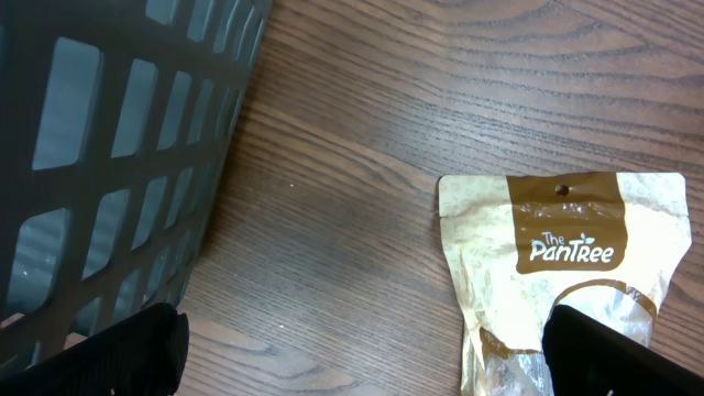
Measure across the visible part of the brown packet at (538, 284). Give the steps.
True size ≈ 14.0 cm
Opposite edges: (454, 286), (669, 281)
Size in the image = √((669 − 454)² + (286 − 281)²) = 215 px
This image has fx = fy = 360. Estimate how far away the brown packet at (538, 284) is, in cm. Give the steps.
Depth = focal length × true size / size in the image = 360 × 14.0 / 215 = 23.4 cm
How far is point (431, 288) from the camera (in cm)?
25.1
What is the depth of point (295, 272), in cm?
25.4
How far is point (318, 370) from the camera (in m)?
0.268
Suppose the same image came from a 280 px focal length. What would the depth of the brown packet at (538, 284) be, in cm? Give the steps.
Depth = focal length × true size / size in the image = 280 × 14.0 / 215 = 18.2 cm
